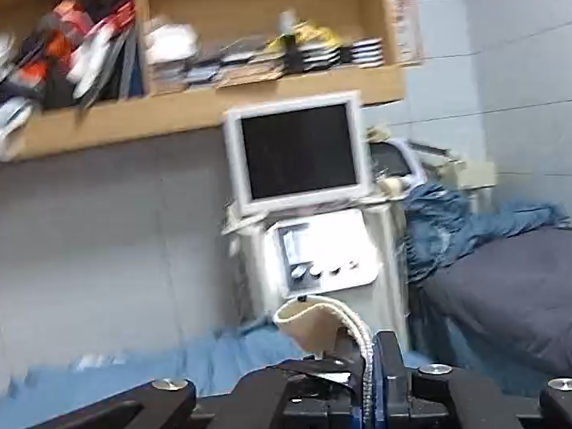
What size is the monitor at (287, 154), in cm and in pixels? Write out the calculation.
Physical span: about 35.9 cm
Endpoints: (228, 163), (365, 143)
Span in the image = sqrt((365 - 228)^2 + (163 - 143)^2) = 138 px
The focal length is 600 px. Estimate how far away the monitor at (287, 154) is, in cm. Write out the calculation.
Distance = focal length * physical span / span in the image = 600 * 35.9 / 138 = 156.1 cm
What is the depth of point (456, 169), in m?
2.46
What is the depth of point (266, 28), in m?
1.67
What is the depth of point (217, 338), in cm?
107.8
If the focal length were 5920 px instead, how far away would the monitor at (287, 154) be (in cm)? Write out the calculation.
Distance = focal length * physical span / span in the image = 5920 * 35.9 / 138 = 1540.1 cm
